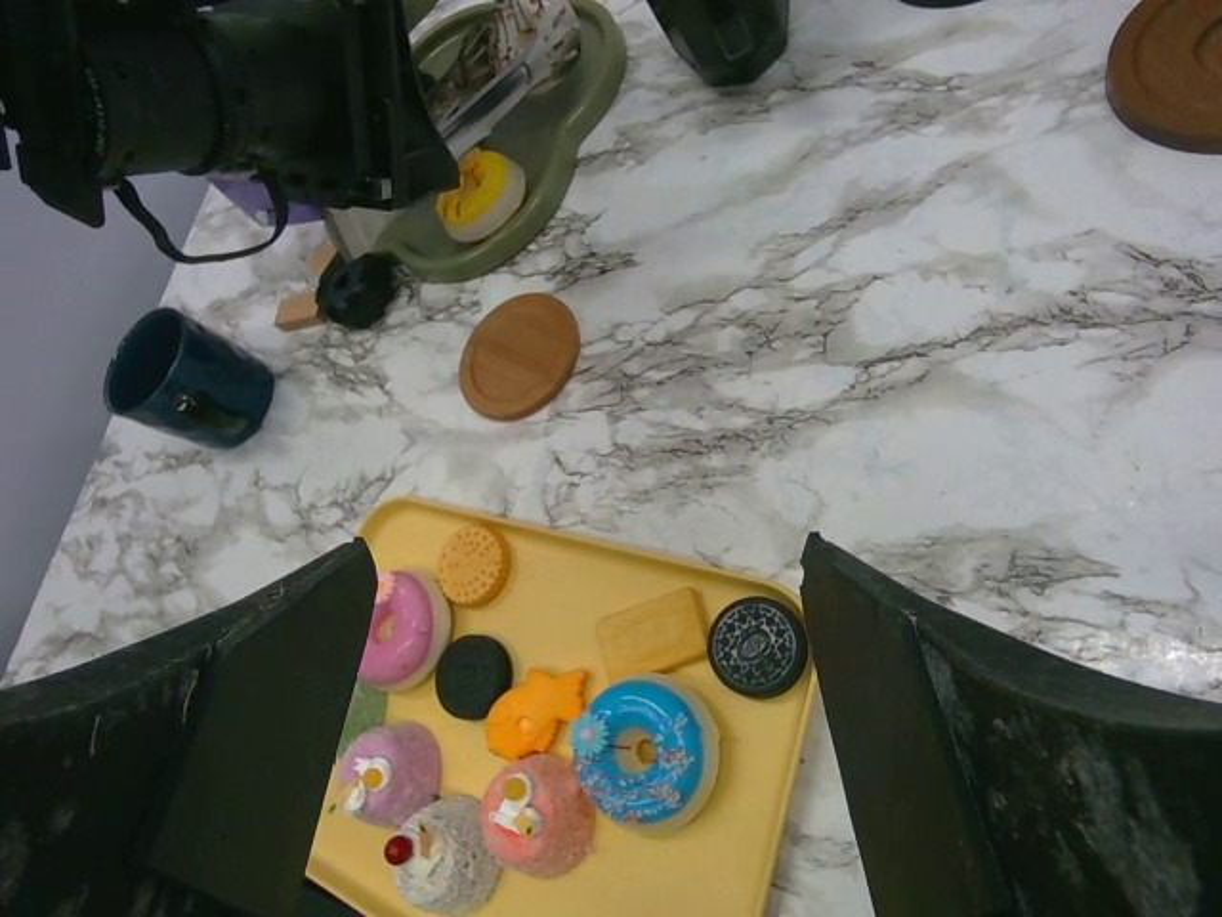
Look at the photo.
Which of the black treat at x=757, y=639 or the dark-blue mug would come nearer the other if slid leftward in the camera's view?
Answer:
the black treat
From the viewpoint of someone looking back toward the camera, is the dark-blue mug right of the pink doughnut at x=409, y=625?
Answer:
yes
Imagine walking toward the camera from a point far beyond both objects along its line of sight. Which would you reach second, the dark-blue mug or the black treat?
Answer:
the black treat
Is pulling the pink doughnut at x=409, y=625 to the left in the photo a way to move it away from the black treat?
Answer:
yes
